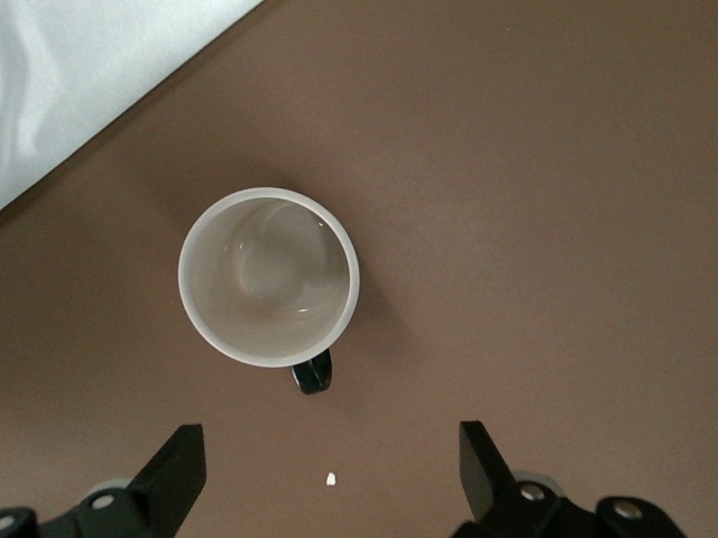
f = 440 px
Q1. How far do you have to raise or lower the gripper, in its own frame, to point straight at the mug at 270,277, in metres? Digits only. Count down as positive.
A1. -0.037

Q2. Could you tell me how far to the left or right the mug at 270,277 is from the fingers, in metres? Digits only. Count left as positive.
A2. 0.053

